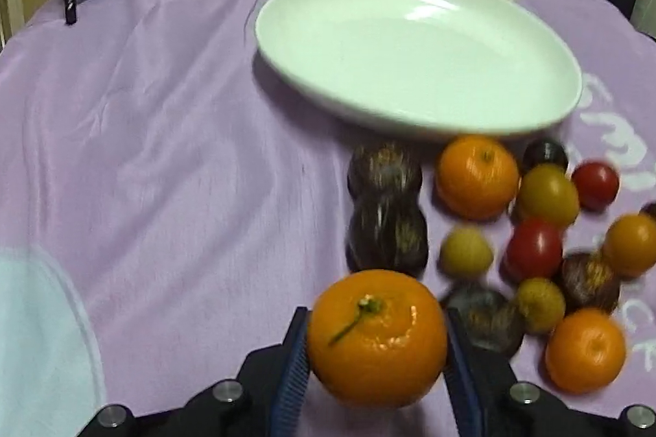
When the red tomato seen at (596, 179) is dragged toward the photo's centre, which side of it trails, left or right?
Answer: Right
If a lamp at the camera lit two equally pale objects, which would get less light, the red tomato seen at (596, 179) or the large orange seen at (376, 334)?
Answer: The red tomato
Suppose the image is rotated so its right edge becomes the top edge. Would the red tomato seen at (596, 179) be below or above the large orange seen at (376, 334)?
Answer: Above
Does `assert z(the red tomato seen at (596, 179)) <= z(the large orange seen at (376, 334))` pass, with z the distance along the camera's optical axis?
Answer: No
